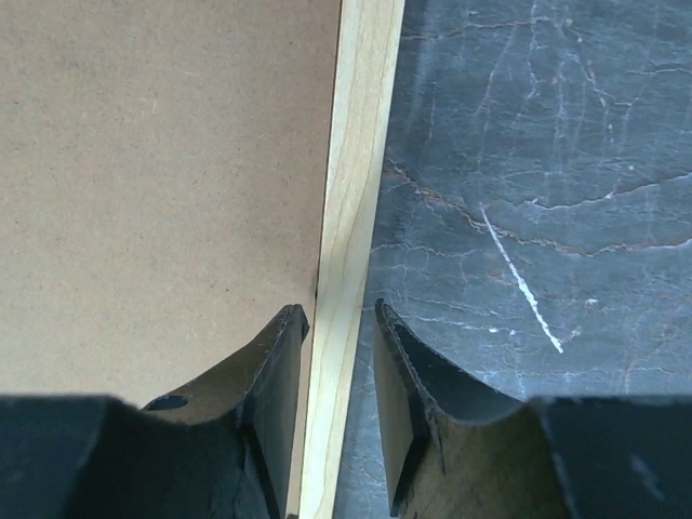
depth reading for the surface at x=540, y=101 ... 0.135 meters.
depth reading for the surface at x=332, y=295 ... 0.165 meters.
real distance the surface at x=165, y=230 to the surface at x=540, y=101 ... 0.125 meters.
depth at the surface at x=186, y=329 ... 0.179 meters.
